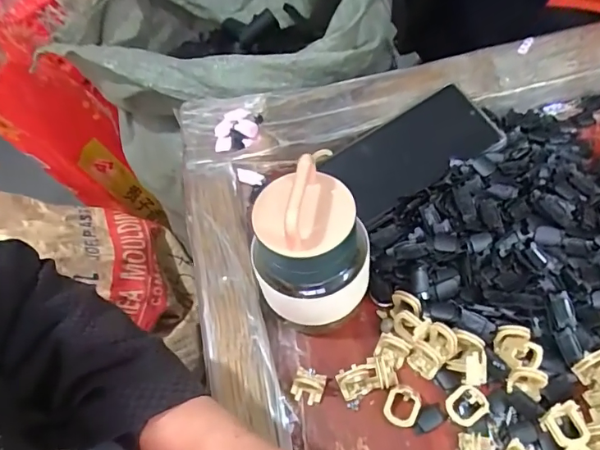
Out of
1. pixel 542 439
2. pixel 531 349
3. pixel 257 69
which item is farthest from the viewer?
pixel 257 69

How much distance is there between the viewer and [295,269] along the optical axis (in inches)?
10.47

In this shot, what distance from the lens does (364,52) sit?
19.80 inches

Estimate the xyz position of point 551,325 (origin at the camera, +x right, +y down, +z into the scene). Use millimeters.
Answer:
(174, 70, 311)

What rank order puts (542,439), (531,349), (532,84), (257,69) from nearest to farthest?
(542,439)
(531,349)
(532,84)
(257,69)

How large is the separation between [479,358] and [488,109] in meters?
0.226

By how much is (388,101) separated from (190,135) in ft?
0.611

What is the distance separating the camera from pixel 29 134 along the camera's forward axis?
0.723 meters

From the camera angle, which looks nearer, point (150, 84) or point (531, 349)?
point (531, 349)

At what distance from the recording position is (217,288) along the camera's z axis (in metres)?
0.352

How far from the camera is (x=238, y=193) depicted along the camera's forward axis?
41.0 cm

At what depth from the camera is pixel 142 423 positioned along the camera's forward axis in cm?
23.2

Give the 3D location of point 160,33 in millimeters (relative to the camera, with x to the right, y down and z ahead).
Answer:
(-242, -334, 833)

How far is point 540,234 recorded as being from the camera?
1.072 ft

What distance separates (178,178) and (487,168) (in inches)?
16.57

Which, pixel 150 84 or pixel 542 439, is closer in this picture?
pixel 542 439

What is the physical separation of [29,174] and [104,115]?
1.165 m

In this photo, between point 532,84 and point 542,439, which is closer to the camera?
point 542,439

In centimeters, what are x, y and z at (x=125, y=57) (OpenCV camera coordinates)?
(-19.1, -18.3, 52.4)

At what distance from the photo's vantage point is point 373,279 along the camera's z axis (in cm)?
34.3

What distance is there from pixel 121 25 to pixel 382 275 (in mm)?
554

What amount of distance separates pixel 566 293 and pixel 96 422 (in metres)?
0.307

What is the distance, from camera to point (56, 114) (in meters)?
0.745
